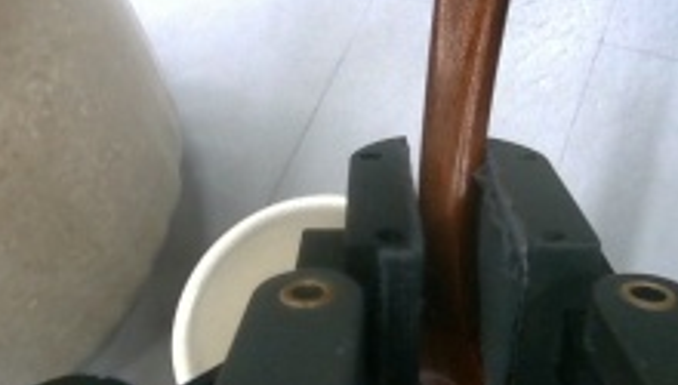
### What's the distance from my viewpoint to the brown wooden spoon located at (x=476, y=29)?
90 millimetres, roughly.

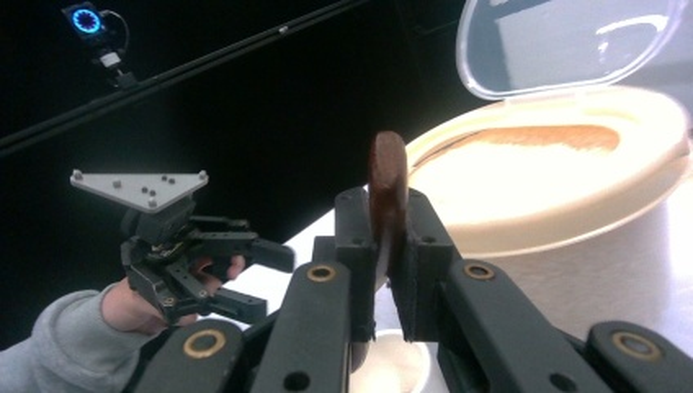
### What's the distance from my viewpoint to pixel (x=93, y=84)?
964 millimetres, roughly.

